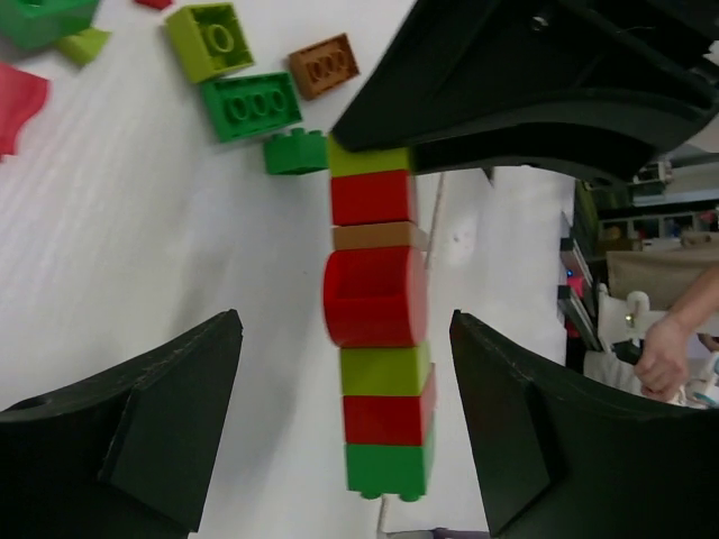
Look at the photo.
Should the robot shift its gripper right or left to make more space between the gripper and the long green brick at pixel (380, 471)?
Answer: left
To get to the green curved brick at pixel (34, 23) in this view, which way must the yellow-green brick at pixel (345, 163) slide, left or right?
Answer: left
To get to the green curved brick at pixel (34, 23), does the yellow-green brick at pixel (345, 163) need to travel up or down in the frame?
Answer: up
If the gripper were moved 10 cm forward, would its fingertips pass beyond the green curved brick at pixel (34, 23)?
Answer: yes
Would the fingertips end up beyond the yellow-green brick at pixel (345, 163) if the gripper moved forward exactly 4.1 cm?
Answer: no
